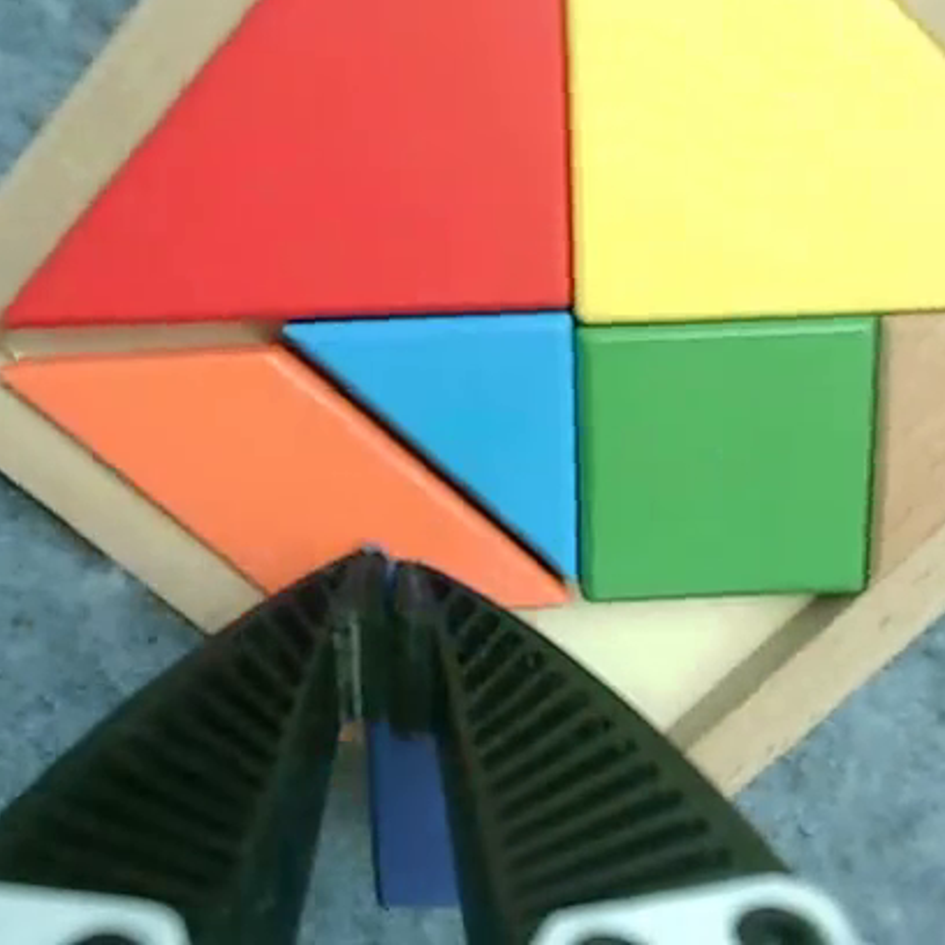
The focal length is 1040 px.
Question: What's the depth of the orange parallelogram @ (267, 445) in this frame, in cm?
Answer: 12.8

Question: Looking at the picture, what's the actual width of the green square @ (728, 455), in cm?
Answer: 3.5

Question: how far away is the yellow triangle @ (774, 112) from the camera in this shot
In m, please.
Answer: 0.116

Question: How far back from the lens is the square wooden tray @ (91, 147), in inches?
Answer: 4.7

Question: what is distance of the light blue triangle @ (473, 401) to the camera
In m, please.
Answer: 0.125

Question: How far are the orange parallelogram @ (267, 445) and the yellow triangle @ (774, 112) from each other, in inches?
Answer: 2.8

